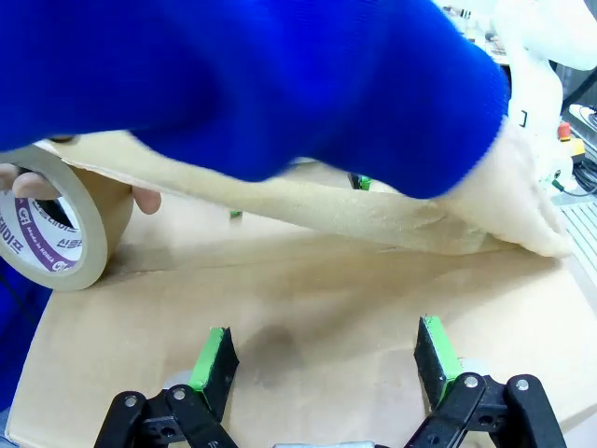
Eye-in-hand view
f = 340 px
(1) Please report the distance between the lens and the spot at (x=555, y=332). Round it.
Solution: The spot at (x=555, y=332) sits about 23 centimetres away.
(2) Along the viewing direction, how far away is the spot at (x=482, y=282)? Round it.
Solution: Maybe 28 centimetres.
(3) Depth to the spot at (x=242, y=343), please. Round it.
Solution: Roughly 27 centimetres.
